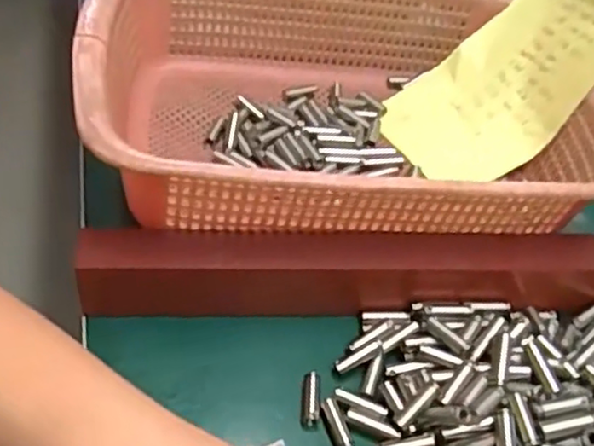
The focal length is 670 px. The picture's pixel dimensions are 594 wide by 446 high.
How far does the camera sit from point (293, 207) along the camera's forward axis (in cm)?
32.9

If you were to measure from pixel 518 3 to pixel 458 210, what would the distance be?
20.0 centimetres

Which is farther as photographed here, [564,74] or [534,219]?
[564,74]

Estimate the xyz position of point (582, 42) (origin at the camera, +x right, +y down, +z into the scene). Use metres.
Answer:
(0.170, -0.108, 0.423)

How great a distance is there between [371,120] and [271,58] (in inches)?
3.43

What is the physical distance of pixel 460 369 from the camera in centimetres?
31.3

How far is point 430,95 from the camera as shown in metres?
0.48

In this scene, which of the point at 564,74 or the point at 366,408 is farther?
the point at 564,74

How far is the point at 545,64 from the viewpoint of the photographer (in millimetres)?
440

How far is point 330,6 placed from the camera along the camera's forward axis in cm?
47.5

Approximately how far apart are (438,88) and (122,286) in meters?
0.27

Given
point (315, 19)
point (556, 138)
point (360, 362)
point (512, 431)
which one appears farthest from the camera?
point (315, 19)

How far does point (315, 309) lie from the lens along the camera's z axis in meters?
0.34

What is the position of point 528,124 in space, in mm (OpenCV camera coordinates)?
(145, -61, 439)

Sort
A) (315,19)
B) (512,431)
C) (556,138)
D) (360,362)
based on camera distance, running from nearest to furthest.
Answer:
(512,431)
(360,362)
(556,138)
(315,19)

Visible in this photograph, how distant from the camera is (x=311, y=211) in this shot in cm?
33.2

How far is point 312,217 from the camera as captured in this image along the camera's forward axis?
0.34m

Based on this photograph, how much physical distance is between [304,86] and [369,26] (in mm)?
62

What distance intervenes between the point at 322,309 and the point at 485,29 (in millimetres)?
248

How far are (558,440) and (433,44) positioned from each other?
0.30m

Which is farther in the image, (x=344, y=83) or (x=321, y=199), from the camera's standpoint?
(x=344, y=83)

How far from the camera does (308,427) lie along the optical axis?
0.981 feet

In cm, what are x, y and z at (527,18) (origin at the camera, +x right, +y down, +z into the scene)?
(15.0, -13.4, 46.2)
